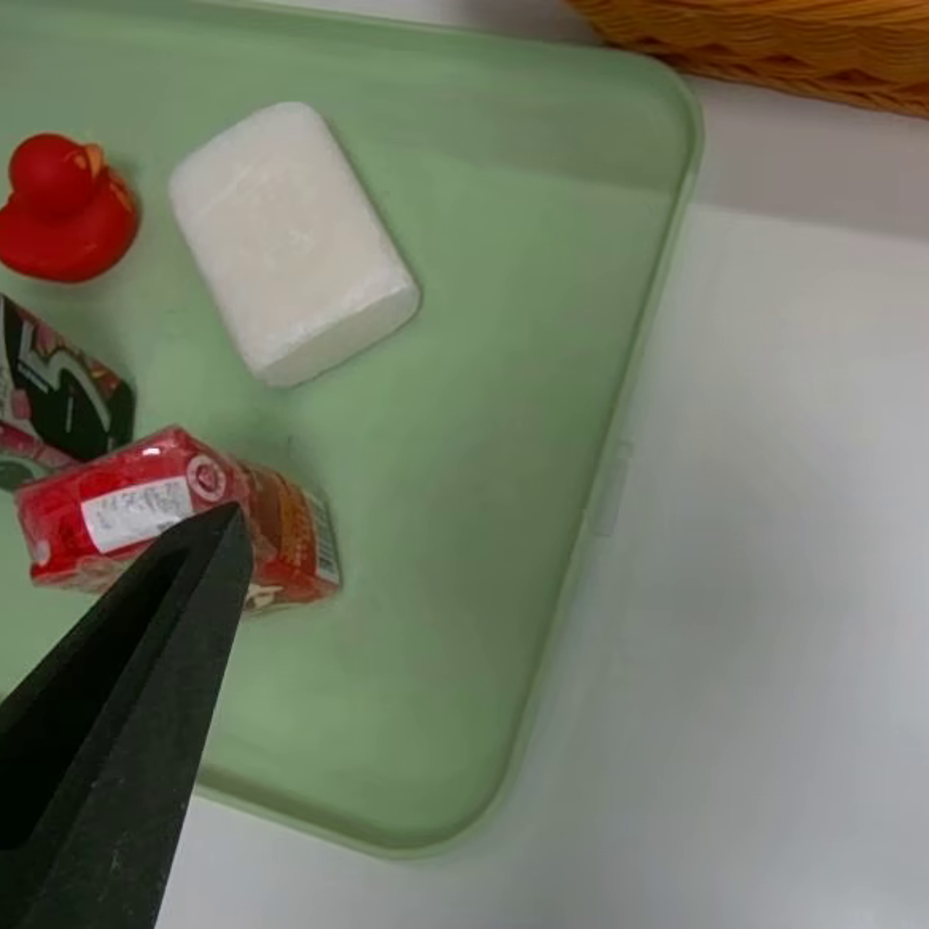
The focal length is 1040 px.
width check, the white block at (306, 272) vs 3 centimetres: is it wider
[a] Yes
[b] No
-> [a] Yes
